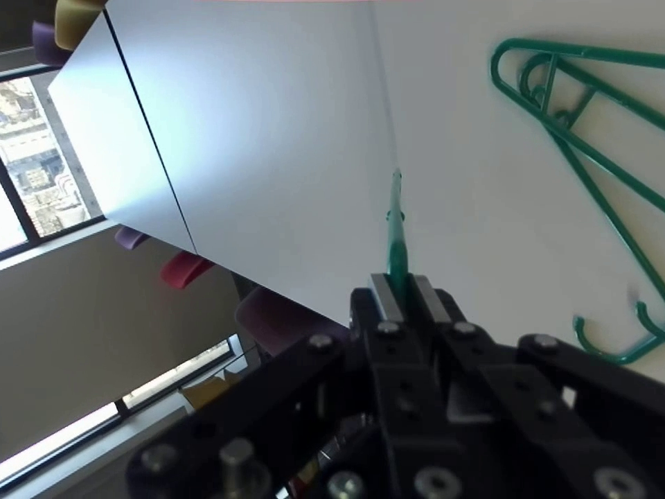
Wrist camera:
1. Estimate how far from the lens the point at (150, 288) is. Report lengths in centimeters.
334.8 centimeters.
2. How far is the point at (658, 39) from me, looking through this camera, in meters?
0.358 meters.
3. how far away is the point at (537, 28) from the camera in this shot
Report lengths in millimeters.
418 millimeters.
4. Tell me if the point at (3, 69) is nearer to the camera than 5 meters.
Yes.
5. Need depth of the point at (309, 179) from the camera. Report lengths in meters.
0.795 meters.
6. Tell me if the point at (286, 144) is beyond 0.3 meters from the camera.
Yes.
